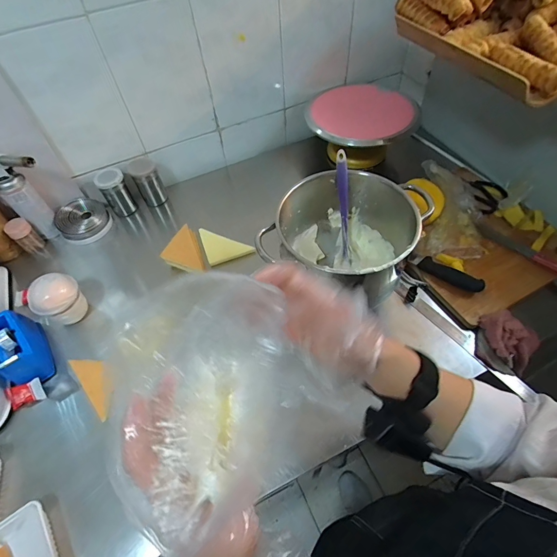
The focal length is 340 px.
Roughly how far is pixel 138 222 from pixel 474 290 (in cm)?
84.1

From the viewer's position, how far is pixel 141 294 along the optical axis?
1.046 metres

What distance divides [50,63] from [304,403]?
0.806 metres

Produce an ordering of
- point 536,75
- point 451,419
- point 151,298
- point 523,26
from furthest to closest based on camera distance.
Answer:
point 151,298 > point 523,26 > point 536,75 > point 451,419

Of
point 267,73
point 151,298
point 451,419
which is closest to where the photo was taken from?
point 451,419

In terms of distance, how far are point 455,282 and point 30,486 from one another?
0.875m

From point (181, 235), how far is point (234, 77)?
1.359 feet

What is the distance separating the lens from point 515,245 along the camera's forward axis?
739 millimetres

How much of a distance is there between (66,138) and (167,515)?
0.835 m

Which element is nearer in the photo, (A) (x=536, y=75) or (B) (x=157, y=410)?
(B) (x=157, y=410)

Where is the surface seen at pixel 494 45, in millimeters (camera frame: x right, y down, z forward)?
(386, -416, 611)

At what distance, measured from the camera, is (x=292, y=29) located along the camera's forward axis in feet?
2.633

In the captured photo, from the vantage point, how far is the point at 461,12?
1.994 ft

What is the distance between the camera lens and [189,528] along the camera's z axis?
207mm

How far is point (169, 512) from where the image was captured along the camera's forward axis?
202mm

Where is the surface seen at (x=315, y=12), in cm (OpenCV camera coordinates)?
(8.6, -61.6, 78.9)

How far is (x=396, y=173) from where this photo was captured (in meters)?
1.030

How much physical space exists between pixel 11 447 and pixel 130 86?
750 millimetres

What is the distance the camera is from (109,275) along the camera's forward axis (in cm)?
97.9

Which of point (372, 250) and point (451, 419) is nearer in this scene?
point (451, 419)

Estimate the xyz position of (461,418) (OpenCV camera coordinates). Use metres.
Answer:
(0.179, 0.137, 0.333)

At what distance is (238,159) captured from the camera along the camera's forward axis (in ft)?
3.322

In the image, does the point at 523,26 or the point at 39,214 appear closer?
the point at 523,26
